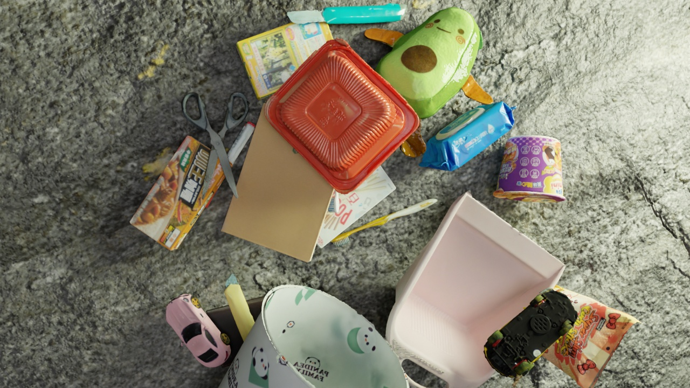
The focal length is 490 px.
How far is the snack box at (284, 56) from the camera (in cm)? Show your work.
Opposite edges: (246, 71), (332, 38)
Physical size across the view: about 13.9 cm
Apparent size = sqrt((332 - 246)^2 + (71 - 38)^2) = 92 px
Distance from the camera = focal length * physical size / apparent size = 490 * 13.9 / 92 = 74.0 cm
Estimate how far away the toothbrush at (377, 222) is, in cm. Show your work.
Opposite edges: (333, 244), (435, 199)
Physical size across the view: about 18.2 cm
Apparent size = sqrt((435 - 333)^2 + (244 - 199)^2) = 111 px
Distance from the camera = focal length * physical size / apparent size = 490 * 18.2 / 111 = 80.3 cm
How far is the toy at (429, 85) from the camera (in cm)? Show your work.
Opposite edges: (375, 28), (416, 156)
Physical size across the view: about 20.7 cm
Apparent size = sqrt((416 - 375)^2 + (156 - 28)^2) = 134 px
Distance from the camera = focal length * physical size / apparent size = 490 * 20.7 / 134 = 75.7 cm
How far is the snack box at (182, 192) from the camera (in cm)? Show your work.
Opposite edges: (209, 148), (150, 237)
Physical size across the view: about 15.6 cm
Apparent size = sqrt((209 - 150)^2 + (237 - 148)^2) = 107 px
Distance from the camera = focal length * physical size / apparent size = 490 * 15.6 / 107 = 71.4 cm
